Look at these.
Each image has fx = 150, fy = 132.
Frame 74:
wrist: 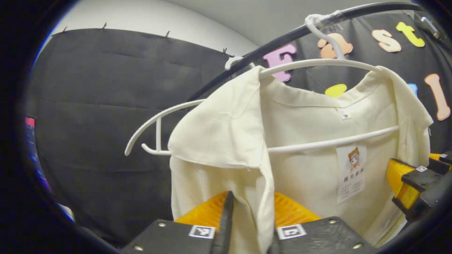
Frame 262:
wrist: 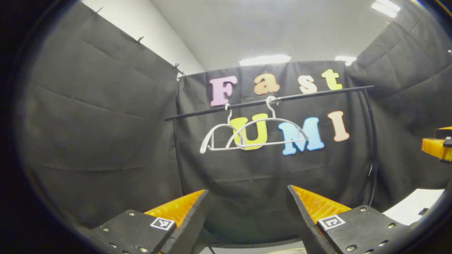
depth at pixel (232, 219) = 0.82 m
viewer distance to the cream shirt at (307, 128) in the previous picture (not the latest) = 0.13 m
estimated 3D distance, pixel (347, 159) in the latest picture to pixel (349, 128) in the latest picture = 0.24 m
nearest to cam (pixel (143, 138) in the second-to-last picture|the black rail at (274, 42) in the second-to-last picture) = The black rail at (274, 42) in the second-to-last picture
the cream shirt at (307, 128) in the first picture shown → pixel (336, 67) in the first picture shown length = 0.79 m
